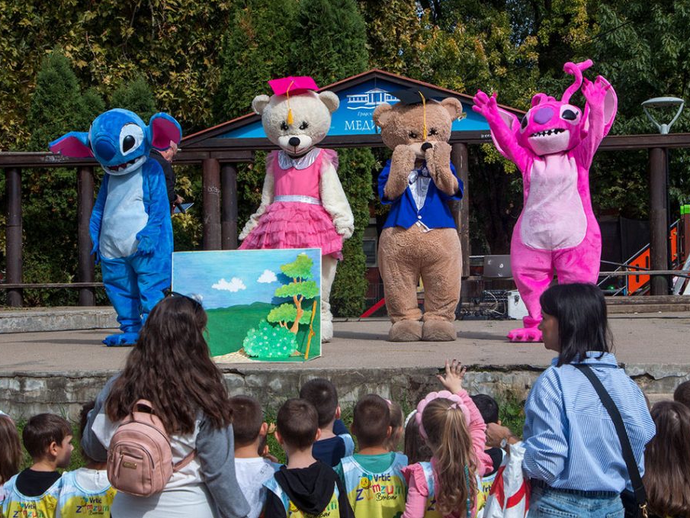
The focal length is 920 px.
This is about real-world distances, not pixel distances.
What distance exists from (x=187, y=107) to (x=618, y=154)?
9.66 metres

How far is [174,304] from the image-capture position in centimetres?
303

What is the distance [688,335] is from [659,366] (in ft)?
8.34

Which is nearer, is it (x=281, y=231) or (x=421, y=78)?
(x=281, y=231)

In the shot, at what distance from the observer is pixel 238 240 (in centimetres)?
1230

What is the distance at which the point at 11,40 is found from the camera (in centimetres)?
1540

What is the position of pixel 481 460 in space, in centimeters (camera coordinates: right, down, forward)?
(53, 78, 357)

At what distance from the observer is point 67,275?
1425 cm

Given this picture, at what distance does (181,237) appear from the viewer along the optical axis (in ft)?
49.6

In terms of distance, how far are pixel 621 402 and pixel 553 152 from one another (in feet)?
15.1

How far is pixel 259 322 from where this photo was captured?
6637mm

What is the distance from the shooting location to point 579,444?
2860 mm

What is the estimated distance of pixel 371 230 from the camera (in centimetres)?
2661

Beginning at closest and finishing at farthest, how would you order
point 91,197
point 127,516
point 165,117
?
point 127,516 < point 165,117 < point 91,197

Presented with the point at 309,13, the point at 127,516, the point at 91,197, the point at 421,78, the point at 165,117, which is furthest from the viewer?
the point at 421,78

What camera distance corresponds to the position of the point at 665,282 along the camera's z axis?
11.6 meters

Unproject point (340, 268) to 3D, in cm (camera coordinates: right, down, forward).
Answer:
(-7, 14, 1381)

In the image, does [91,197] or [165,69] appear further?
[165,69]

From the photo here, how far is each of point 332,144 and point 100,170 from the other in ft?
16.6

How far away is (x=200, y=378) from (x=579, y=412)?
3.93 feet

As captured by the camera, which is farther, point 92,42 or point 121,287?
point 92,42

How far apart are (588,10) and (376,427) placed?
20157 millimetres

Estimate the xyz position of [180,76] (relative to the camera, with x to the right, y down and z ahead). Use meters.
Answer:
(-2.77, -3.07, 15.49)
